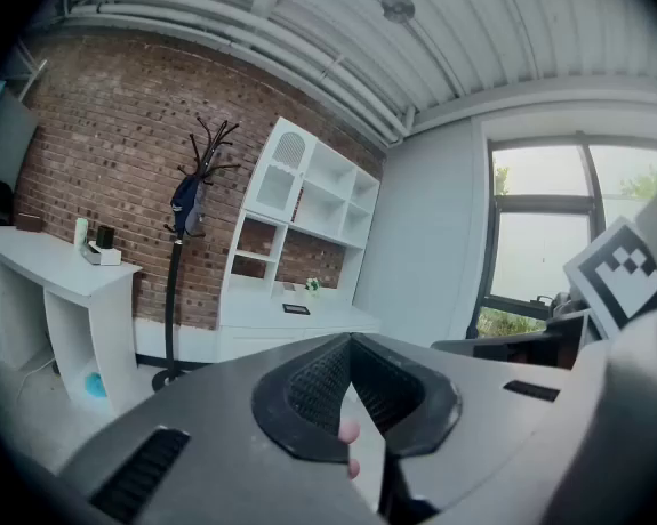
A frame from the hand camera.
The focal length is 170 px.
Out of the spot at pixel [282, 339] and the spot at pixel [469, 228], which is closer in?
The spot at pixel [282, 339]

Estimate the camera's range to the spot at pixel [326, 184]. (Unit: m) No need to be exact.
1.4 meters

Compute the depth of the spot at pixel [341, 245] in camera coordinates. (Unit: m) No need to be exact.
1.7 meters

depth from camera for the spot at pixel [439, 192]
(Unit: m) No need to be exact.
1.2 meters

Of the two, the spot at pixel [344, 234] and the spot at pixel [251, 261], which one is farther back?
The spot at pixel [344, 234]

